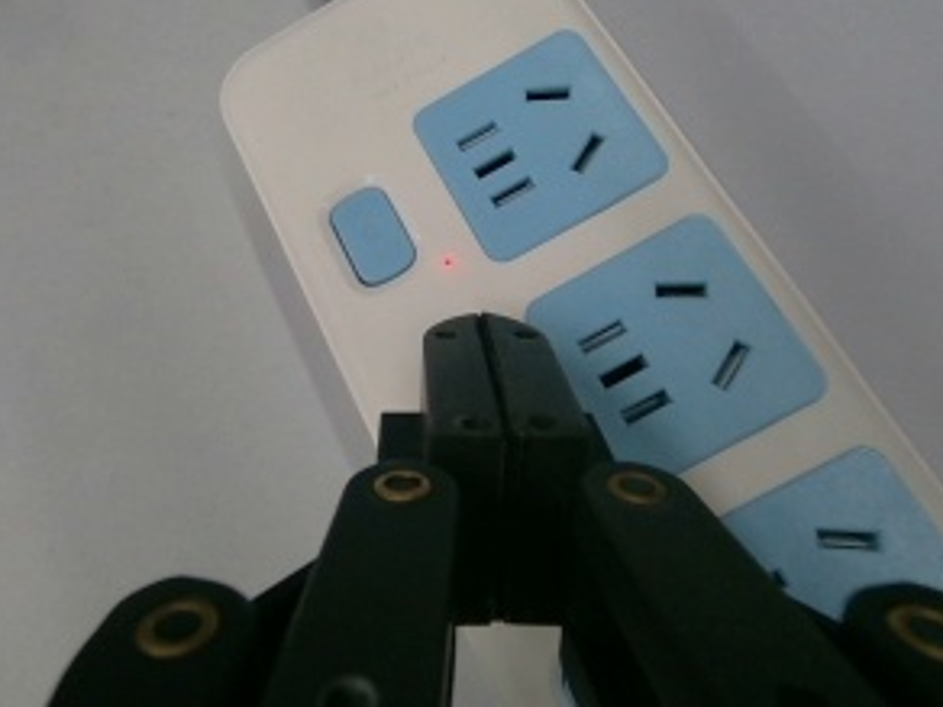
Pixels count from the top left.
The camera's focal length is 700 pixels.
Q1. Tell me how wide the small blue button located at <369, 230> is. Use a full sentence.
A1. The estimated width of the small blue button located at <369, 230> is 1.1 centimeters.

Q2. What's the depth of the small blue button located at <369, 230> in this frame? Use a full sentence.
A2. In camera coordinates, the small blue button located at <369, 230> has a depth of 12.5 centimeters.

